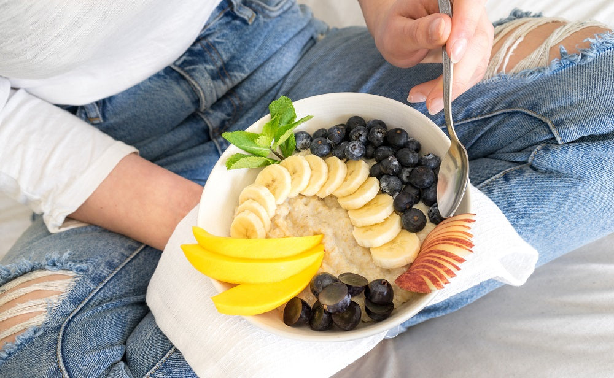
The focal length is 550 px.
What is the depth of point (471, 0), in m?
0.333
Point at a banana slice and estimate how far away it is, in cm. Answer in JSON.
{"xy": [396, 251], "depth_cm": 33.6}
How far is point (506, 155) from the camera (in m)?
0.410
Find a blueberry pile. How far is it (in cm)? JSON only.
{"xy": [387, 165], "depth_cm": 36.1}
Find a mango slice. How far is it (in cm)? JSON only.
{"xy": [250, 266], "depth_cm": 32.0}
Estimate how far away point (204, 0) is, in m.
0.450
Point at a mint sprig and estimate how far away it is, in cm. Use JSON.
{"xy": [266, 138], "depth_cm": 37.5}
